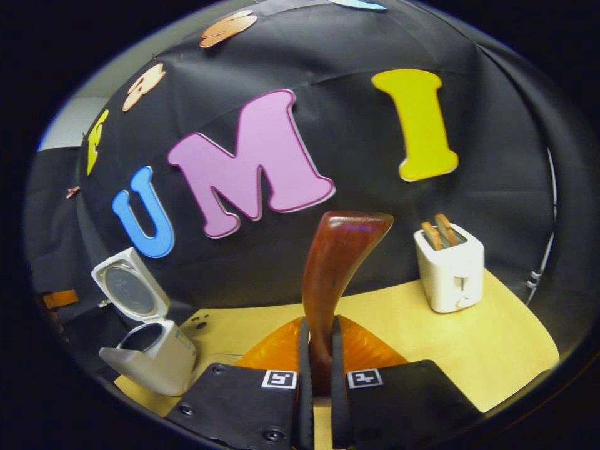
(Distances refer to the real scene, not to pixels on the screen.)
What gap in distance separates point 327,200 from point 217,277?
0.448 metres

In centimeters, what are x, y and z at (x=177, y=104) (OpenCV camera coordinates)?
(-34.5, -37.7, 36.7)

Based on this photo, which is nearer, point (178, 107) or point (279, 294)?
point (178, 107)

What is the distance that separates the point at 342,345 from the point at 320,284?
1.75 inches

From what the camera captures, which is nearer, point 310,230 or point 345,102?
point 345,102

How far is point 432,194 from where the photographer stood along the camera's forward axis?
1.279 ft

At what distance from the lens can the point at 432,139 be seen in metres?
0.326

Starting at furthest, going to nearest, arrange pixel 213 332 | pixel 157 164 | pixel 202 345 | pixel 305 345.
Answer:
pixel 213 332
pixel 202 345
pixel 157 164
pixel 305 345

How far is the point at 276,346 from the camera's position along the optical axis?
9.3 centimetres

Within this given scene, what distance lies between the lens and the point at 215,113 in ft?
1.207

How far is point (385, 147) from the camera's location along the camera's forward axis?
359 mm

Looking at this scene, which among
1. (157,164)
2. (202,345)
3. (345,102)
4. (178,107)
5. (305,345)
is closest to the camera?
(305,345)

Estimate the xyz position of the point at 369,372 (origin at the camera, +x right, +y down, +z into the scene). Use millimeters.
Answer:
(28, 71, 58)

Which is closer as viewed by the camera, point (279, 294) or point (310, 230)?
point (310, 230)

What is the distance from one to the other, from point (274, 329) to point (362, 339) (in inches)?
20.15

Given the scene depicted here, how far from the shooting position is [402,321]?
1.170ft

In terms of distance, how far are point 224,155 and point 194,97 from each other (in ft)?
0.749

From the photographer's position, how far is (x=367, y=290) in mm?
535

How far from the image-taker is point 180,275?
606 mm

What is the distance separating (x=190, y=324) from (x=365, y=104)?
1039 mm

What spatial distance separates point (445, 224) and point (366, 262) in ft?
0.770

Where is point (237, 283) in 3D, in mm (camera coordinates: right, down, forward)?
(-204, 210, 592)

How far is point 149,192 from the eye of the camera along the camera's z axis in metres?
0.460
